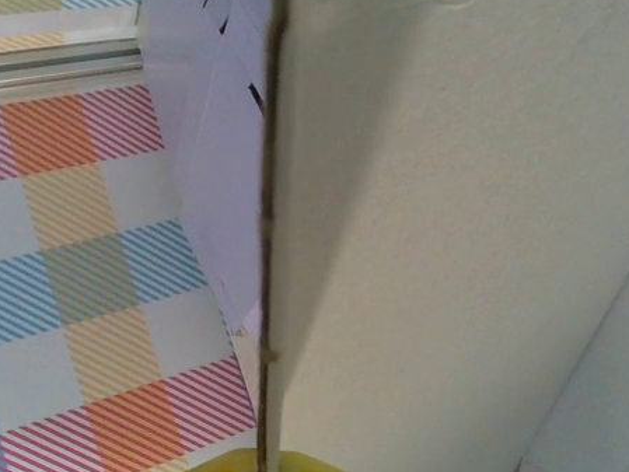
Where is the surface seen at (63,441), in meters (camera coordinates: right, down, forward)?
(-0.262, 0.215, 0.538)

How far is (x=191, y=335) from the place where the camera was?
2.032 ft

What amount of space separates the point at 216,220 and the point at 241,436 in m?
0.293

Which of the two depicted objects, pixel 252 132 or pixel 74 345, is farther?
pixel 74 345

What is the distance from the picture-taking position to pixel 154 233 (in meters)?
0.632

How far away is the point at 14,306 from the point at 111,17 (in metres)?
0.329

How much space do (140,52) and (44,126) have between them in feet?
0.476

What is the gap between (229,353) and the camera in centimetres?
63.3

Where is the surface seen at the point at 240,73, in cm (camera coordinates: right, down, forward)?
(-4.7, -10.1, 34.8)

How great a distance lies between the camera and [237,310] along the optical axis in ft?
1.532

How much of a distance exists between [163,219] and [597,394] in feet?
1.727

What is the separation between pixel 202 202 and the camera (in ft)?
1.537

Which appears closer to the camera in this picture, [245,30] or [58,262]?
[245,30]

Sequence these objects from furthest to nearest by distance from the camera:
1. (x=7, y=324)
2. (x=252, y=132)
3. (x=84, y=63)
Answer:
(x=84, y=63)
(x=7, y=324)
(x=252, y=132)

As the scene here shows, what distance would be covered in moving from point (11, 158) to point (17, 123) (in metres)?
0.042

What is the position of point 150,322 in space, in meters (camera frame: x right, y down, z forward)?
(-0.186, 0.098, 0.605)

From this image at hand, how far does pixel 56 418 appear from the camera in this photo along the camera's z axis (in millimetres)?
541

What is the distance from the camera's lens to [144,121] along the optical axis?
66.0 centimetres

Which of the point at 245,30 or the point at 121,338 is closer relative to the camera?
the point at 245,30

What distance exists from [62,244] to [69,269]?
30 millimetres

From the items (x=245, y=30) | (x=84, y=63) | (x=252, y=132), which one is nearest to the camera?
(x=245, y=30)

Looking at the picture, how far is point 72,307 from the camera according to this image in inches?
22.64

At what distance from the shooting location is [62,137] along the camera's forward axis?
61.5 cm
